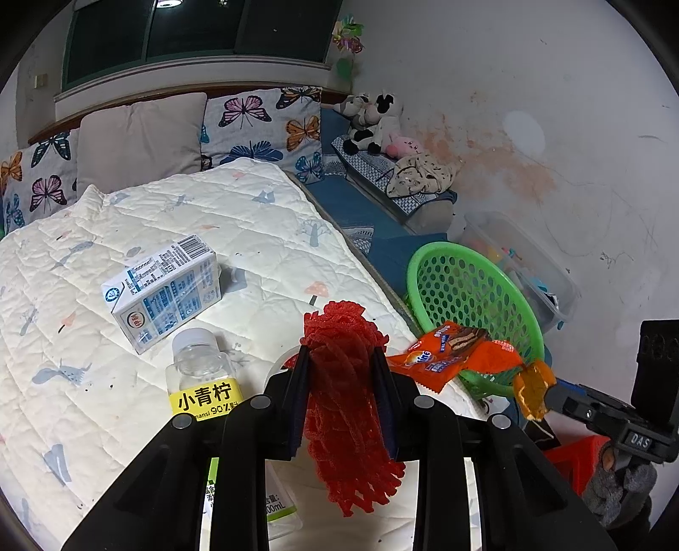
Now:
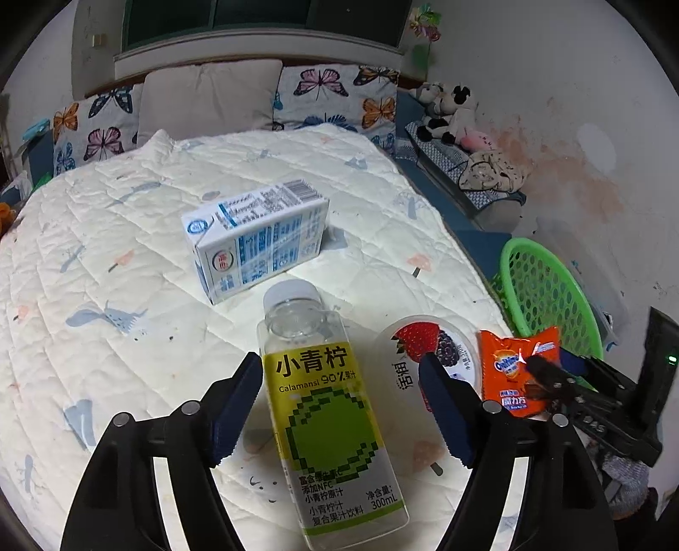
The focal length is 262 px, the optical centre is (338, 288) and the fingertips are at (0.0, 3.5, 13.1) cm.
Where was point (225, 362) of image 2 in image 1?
[154, 401]
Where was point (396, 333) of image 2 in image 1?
[285, 363]
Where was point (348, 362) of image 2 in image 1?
[232, 395]
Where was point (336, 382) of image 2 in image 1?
[223, 412]
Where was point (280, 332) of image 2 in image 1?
[191, 372]
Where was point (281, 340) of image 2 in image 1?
[194, 379]
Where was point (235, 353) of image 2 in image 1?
[160, 393]
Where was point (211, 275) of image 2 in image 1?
[130, 332]
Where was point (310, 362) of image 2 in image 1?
[202, 397]
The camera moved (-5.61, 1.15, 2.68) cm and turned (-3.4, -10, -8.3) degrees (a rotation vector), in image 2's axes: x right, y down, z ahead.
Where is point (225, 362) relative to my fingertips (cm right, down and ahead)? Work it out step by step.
Match in image 1: (154, 401)
Lens distortion: too large to triangulate
Depth ~ 16.5 cm
Right of the camera ~ -7.8 cm
Down from the camera ~ 5.2 cm
From the fingertips = (right, down, depth) - fingertips = (-7.8, 5.2, 16.5) - (0.0, 3.5, 13.1) = (-7.8, 1.7, 3.4) cm
Is that point where the fingertips would close? no
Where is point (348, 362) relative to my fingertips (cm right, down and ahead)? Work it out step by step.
Match in image 1: (232, 395)
Lens distortion: too large to triangulate
Depth ~ 13.8 cm
Right of the camera = (x - centre x) * depth / focal length = (348 - 338) * 13.8 / 262 = 0.5 cm
Down from the camera = (y - centre y) * depth / focal length = (362 - 288) * 13.8 / 262 = 3.9 cm
From the fingertips = (right, down, depth) - fingertips = (0.5, 3.9, 13.8) - (0.0, 3.5, 13.1) = (0.5, 0.4, 0.7) cm
Is that point where the fingertips would close? maybe
